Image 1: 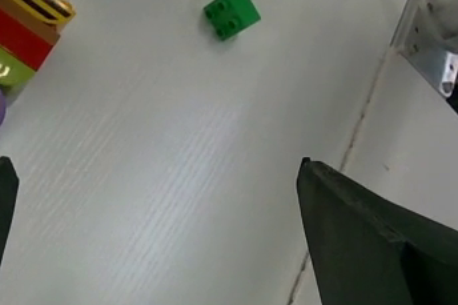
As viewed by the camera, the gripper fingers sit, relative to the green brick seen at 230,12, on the left.
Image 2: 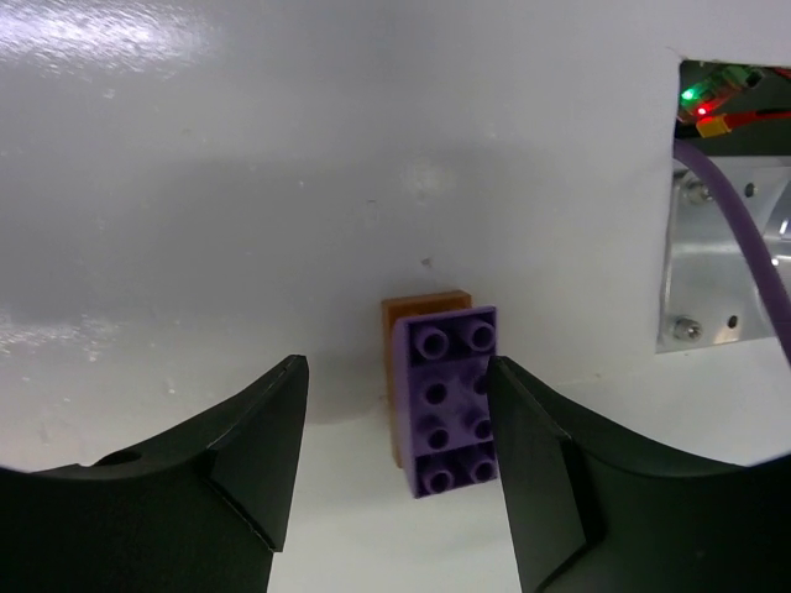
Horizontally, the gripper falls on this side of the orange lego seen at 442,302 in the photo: left
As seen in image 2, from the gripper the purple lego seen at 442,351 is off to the right.
